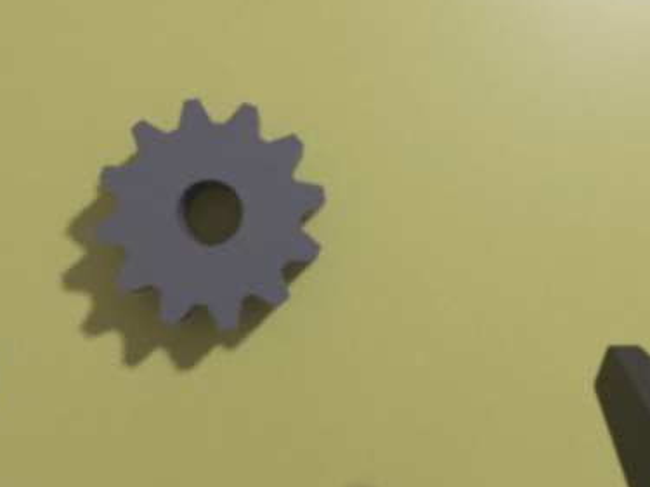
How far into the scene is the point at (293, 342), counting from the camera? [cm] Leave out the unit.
17.0
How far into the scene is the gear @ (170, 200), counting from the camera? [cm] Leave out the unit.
15.3
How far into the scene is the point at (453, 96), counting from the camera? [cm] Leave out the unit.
17.4
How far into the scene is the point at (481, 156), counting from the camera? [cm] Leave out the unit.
17.3
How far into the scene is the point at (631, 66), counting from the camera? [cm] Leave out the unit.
17.6
